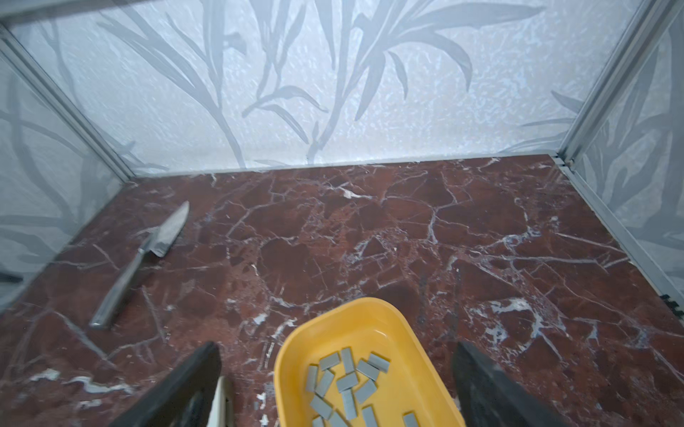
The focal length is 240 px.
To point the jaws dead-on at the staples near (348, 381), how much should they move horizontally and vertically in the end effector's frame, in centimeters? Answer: Shift 2.2 cm to the right and 22.7 cm down.
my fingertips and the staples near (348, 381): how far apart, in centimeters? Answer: I'd put it at 25.9 cm.
